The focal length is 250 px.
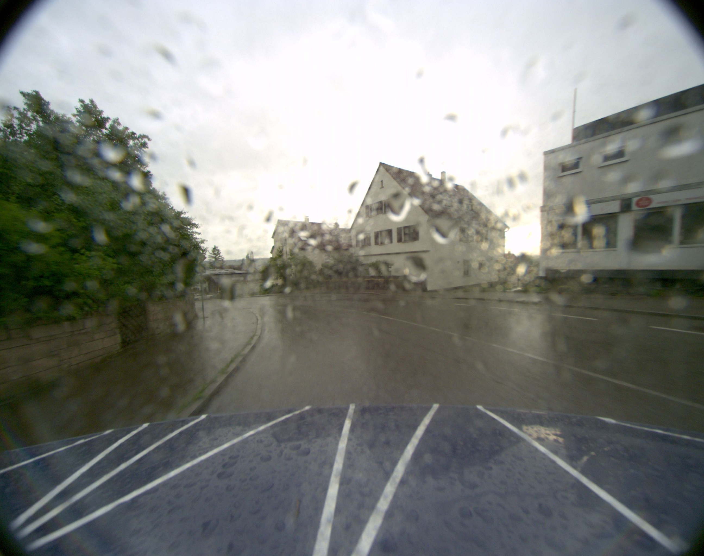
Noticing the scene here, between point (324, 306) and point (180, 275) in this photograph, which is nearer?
point (180, 275)

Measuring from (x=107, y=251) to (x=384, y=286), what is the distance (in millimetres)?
15423

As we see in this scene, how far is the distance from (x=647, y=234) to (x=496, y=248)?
16.4 metres

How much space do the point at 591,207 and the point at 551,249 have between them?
2.34 metres

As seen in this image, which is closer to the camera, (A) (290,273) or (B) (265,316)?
(B) (265,316)

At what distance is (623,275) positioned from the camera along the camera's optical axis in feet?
34.7

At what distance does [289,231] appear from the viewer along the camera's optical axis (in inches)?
1427

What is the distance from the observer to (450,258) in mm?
21209

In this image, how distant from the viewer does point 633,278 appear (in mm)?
10342

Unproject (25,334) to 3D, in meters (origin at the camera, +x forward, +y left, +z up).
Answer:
(3.60, 4.78, -0.79)

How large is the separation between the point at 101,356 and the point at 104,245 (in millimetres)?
3529

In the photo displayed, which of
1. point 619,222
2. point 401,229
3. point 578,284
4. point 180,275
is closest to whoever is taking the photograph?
point 180,275

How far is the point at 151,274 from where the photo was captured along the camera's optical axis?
7375 mm

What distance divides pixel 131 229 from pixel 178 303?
2920 millimetres

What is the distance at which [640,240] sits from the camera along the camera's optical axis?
1022cm

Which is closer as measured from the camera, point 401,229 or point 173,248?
point 173,248

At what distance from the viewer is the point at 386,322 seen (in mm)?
8408

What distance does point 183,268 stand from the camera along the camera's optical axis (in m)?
9.42

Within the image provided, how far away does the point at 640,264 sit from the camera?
33.6 feet

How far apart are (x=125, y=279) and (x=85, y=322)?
2731mm

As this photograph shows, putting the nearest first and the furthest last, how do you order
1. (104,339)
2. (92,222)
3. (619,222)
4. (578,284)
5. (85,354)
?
(85,354), (104,339), (92,222), (619,222), (578,284)

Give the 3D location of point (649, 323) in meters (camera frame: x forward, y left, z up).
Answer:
(6.21, -7.44, -1.07)

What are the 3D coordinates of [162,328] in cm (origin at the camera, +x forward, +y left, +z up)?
(734, 567, -142)
